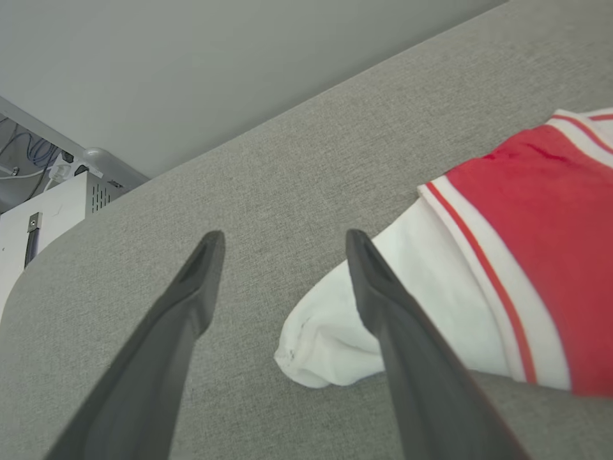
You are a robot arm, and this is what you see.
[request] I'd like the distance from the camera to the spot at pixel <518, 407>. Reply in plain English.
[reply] That's 14.2 cm.
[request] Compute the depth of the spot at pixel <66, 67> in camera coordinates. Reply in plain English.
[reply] It's about 34.1 cm away.
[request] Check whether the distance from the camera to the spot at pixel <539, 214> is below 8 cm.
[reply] no
